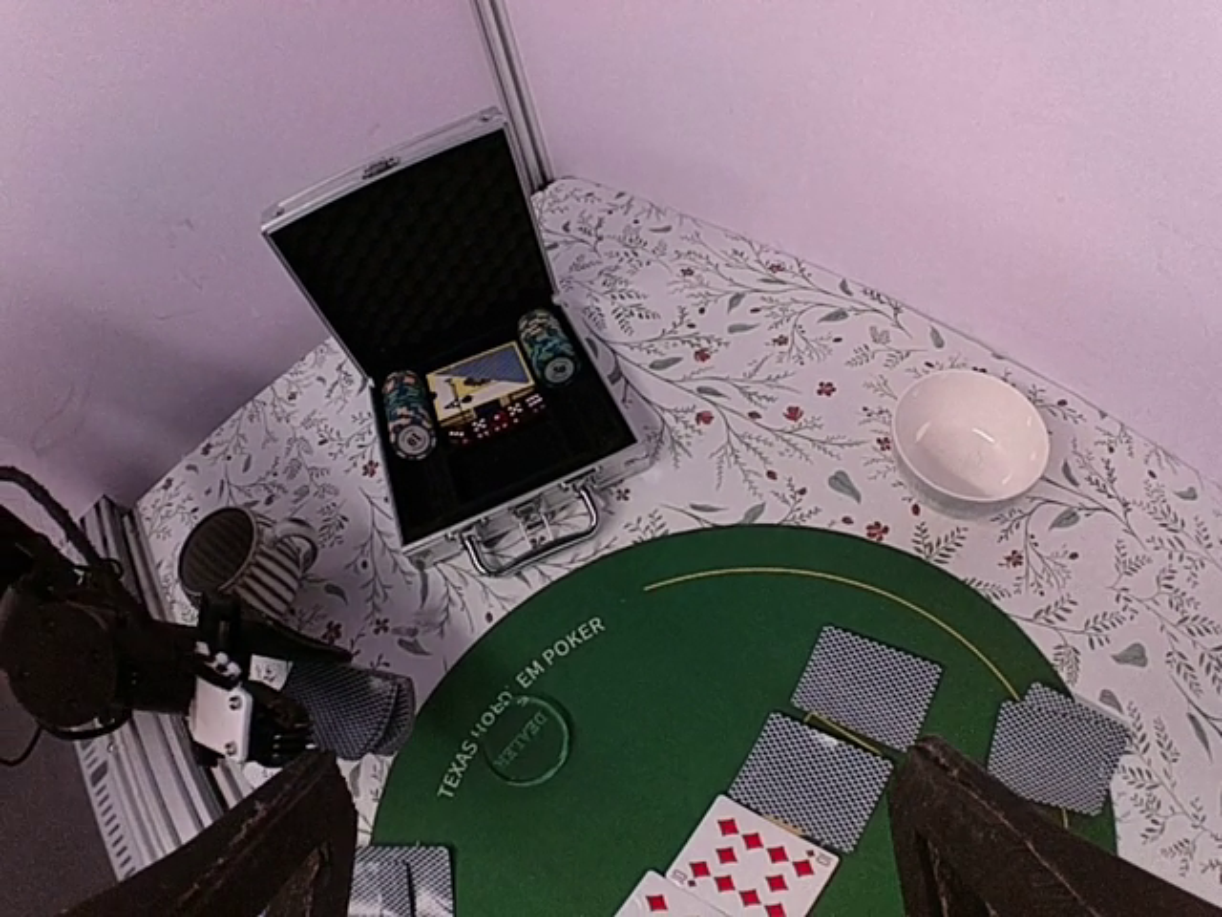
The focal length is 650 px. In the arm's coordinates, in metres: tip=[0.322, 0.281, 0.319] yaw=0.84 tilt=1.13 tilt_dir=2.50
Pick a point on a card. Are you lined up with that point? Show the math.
Card: pixel (739, 864)
Spot straight below the gripper: (718, 866)
Gap right in the image ≈ 0.012 m
Gap up in the image ≈ 0.000 m
Image right, in the arm's axes = (cos(yaw), sin(yaw)) = (cos(0.84), sin(0.84)) = (0.667, 0.745)
Image up, in the arm's axes = (-sin(yaw), cos(yaw)) = (-0.745, 0.667)
Move = gap right × image right + gap up × image up = 0.012 × (0.667, 0.745) + 0.000 × (-0.745, 0.667) = (0.008, 0.009) m
Goal = tip + move = (0.322, 0.281) + (0.008, 0.009) = (0.330, 0.290) m
Length of the move = √(0.008² + 0.009²) = 0.012 m
Lined up (within 0.02 m)? 0.012 < 0.02, so yes
